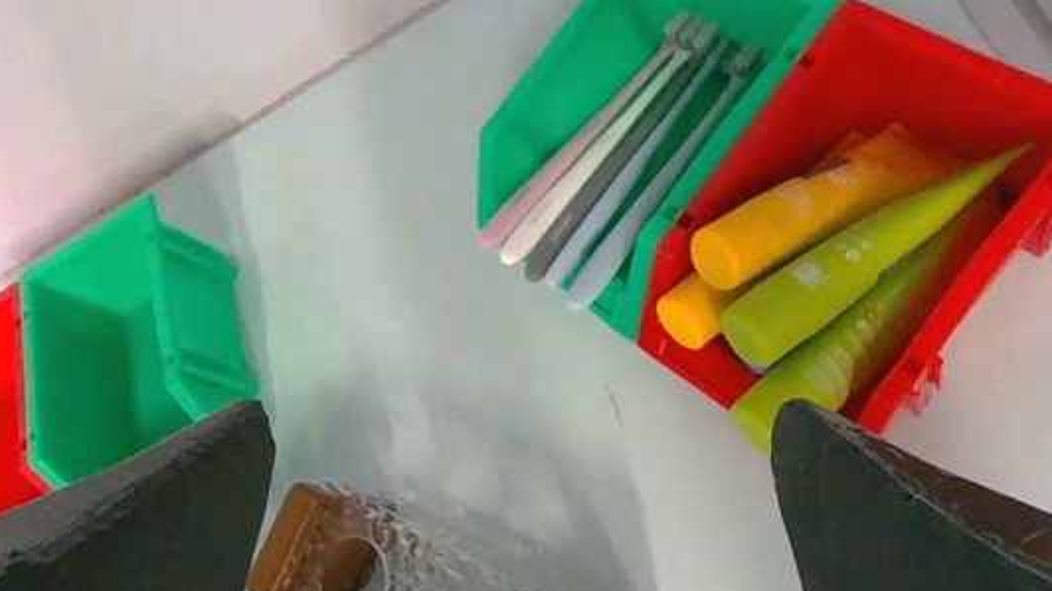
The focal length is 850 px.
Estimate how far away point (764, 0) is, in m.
0.405
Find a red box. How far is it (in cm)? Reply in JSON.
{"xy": [882, 74], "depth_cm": 37.2}
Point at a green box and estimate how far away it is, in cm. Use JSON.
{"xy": [139, 366], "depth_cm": 60.8}
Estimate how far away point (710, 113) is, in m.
0.447
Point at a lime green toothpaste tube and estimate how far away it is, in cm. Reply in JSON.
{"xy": [778, 315], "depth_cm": 33.3}
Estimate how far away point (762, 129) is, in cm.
37.2
